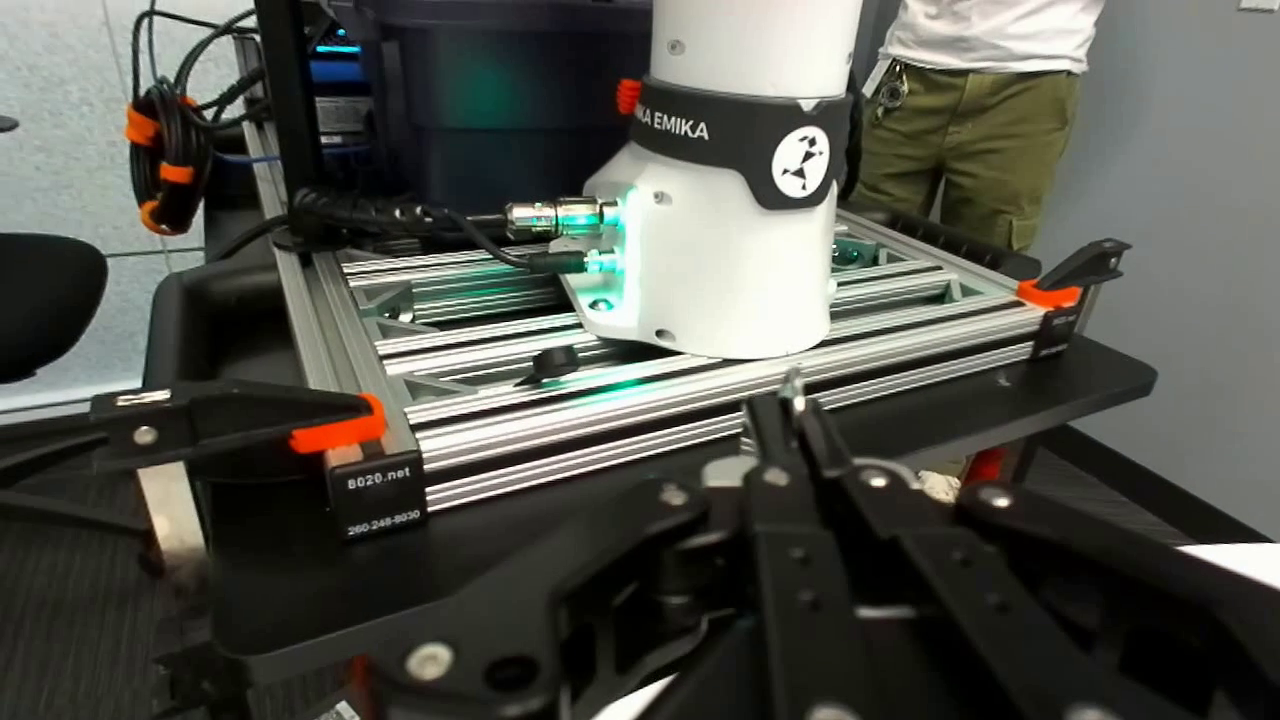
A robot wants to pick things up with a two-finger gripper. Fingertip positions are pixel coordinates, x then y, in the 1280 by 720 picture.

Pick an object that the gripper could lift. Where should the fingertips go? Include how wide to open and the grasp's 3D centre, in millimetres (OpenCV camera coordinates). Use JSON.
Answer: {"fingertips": [[490, 376], [616, 387]], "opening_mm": 64, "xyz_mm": [-46, 9, 369]}

